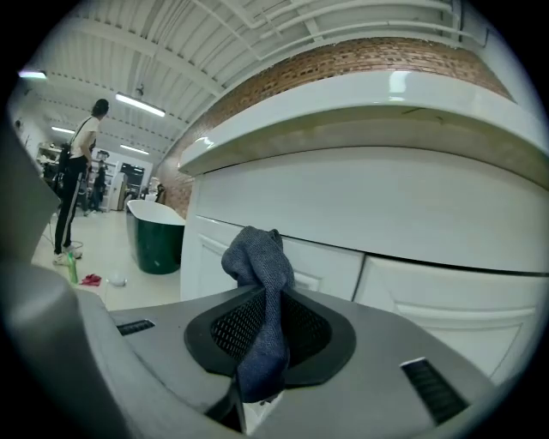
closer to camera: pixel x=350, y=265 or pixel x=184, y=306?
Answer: Pixel x=184, y=306.
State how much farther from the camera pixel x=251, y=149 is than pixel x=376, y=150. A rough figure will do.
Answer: 6 cm.
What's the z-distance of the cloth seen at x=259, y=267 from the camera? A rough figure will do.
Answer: 10 cm.
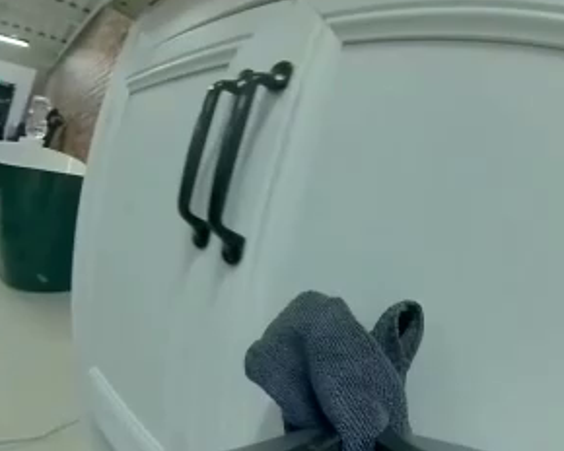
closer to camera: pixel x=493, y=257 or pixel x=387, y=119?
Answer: Pixel x=493, y=257.
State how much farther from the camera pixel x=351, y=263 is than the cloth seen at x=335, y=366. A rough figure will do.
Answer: 6 cm.
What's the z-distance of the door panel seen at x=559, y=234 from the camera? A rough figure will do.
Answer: 9 cm.
